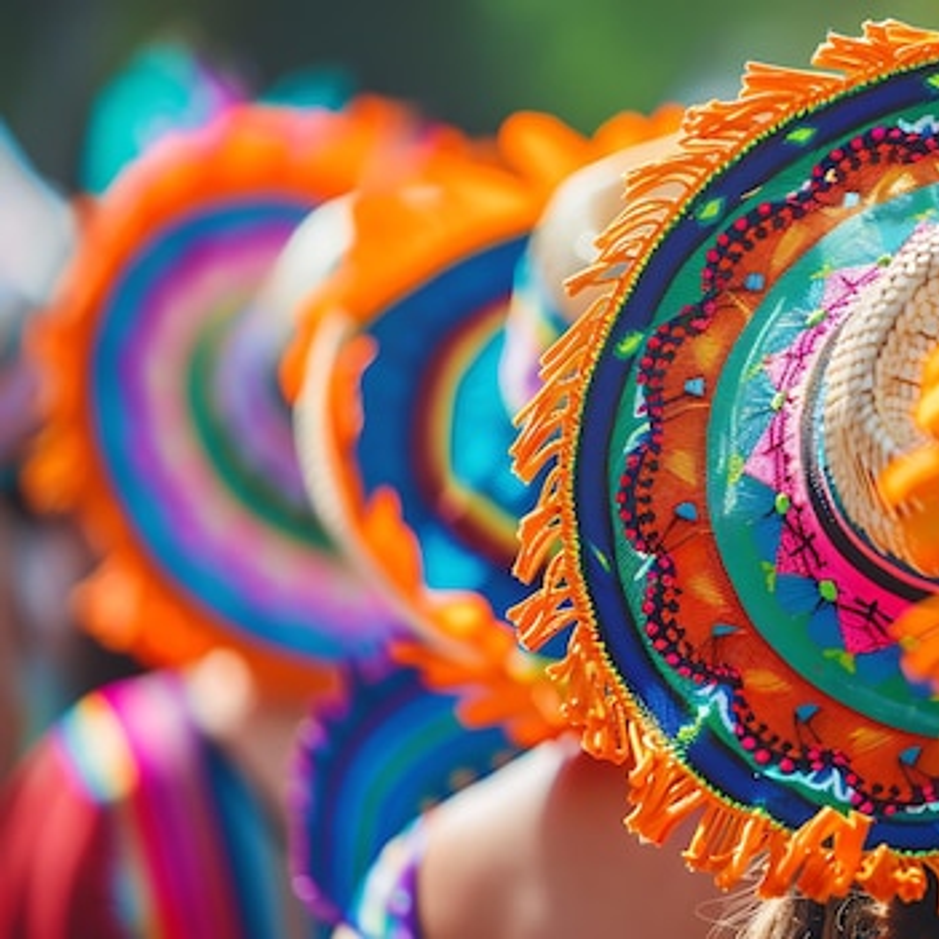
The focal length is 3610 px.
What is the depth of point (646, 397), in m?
2.163
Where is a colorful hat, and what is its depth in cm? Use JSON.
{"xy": [779, 469], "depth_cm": 214.2}
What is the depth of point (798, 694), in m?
2.148
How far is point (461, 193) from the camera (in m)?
3.061
